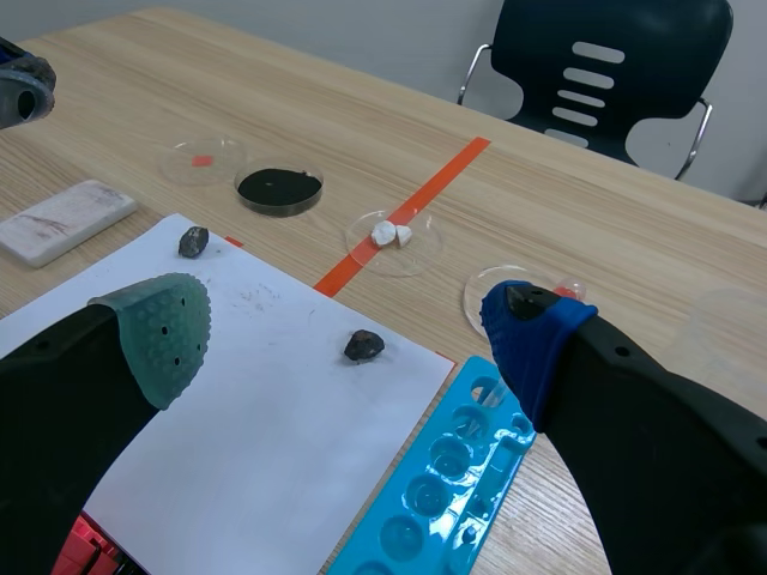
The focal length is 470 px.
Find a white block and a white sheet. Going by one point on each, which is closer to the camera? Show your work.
White block: at (46, 230), depth ≈ 40.1 cm
White sheet: at (248, 478), depth ≈ 28.6 cm
Comparison: 28.6 < 40.1
Closer to the camera: white sheet
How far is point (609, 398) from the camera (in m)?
0.083
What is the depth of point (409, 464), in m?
0.240
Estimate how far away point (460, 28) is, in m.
1.124
